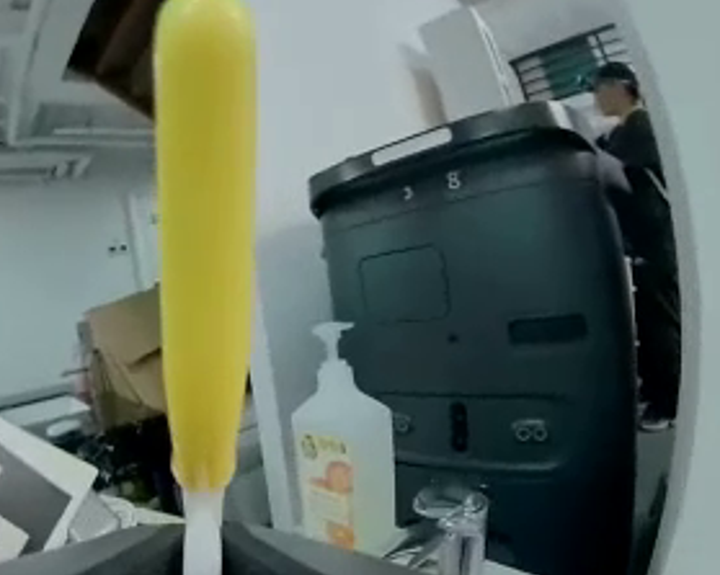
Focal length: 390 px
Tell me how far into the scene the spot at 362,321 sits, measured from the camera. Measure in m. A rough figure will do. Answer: Maybe 0.76m.
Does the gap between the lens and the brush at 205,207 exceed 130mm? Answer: no
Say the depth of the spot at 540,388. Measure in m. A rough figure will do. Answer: It's roughly 0.63m from the lens.
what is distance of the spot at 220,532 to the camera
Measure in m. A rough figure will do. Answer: That's 0.08m.
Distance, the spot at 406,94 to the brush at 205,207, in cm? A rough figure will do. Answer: ~184cm
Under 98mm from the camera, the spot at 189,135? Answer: yes
